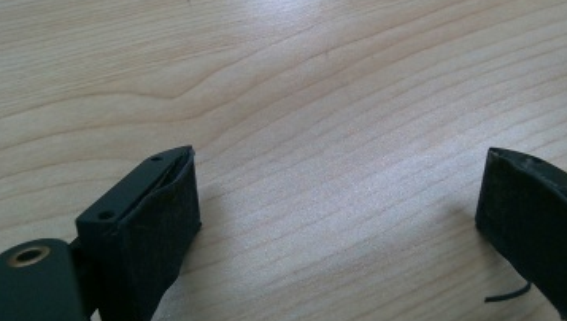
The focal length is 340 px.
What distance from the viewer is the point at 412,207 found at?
9.9 cm

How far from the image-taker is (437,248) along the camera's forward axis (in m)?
0.093

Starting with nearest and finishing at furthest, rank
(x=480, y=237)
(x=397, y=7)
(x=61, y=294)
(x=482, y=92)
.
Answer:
(x=61, y=294)
(x=480, y=237)
(x=482, y=92)
(x=397, y=7)

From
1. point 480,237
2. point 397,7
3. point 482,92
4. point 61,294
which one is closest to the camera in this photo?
point 61,294

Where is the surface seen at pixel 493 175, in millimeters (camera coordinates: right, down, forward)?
(51, 4, 81)

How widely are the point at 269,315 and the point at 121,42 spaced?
113 mm

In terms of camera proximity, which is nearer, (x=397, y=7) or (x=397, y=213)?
(x=397, y=213)

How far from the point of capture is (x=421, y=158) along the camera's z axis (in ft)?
0.347

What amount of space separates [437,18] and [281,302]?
120 millimetres

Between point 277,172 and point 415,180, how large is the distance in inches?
1.66

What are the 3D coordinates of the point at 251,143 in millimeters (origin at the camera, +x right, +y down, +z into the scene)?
(-10, -5, 112)

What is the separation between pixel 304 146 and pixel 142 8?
0.303ft

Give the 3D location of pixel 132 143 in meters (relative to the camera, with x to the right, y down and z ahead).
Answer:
(-0.049, -0.005, 0.114)

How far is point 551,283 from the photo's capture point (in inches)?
2.55

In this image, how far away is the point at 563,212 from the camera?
63 mm

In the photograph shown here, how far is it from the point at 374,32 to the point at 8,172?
13.4 centimetres

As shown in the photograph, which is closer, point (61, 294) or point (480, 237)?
point (61, 294)

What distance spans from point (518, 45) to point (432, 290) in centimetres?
9.9

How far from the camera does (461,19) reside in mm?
131

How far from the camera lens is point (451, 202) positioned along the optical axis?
0.325 feet

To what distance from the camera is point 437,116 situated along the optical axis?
0.112 metres

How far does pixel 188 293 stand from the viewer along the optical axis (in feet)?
0.304

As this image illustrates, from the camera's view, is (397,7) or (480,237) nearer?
(480,237)
